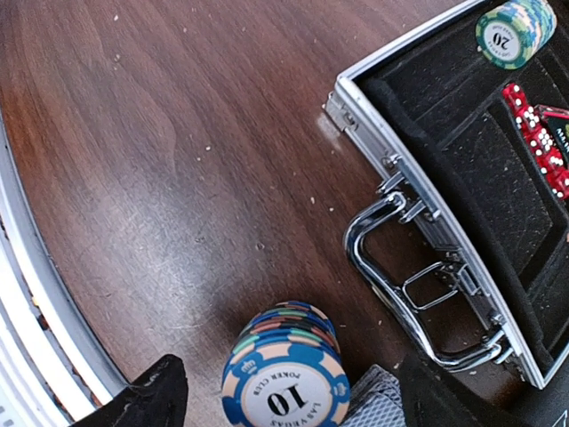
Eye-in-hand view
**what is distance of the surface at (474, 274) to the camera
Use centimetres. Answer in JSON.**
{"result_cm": 11.4}

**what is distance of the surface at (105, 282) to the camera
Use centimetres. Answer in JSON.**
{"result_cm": 13.0}

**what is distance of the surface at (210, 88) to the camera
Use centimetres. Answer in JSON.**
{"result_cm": 14.2}

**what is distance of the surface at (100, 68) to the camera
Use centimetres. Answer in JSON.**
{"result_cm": 13.8}

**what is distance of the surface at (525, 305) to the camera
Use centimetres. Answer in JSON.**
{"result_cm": 10.6}

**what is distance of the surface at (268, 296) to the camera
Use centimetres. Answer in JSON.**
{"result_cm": 13.6}

